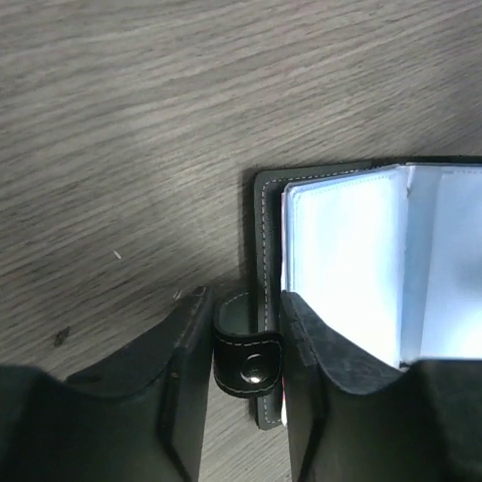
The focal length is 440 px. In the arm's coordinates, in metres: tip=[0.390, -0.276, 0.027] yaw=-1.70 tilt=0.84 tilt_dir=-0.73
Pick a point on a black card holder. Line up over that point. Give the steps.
Black card holder: at (241, 308)
Going straight down, the gripper lands at: (229, 288)
Offset right in the picture: about 0.004 m
Offset up in the picture: about -0.010 m
Picture right, in the arm's axes = (cos(yaw), sin(yaw)) = (cos(-1.70), sin(-1.70)) = (-0.129, -0.992)
Picture up, in the arm's axes = (-sin(yaw), cos(yaw)) = (0.992, -0.129)
Move = offset right * picture right + offset up * picture up = 0.004 * (-0.129, -0.992) + (-0.010) * (0.992, -0.129) = (-0.010, -0.003) m
Goal = tip + move = (0.390, -0.276) + (-0.010, -0.003) = (0.380, -0.279) m
Length of the move = sqrt((-0.010)^2 + (-0.003)^2) = 0.010 m
Lined up to begin with (within 0.02 m)? 0.010 < 0.02, so yes
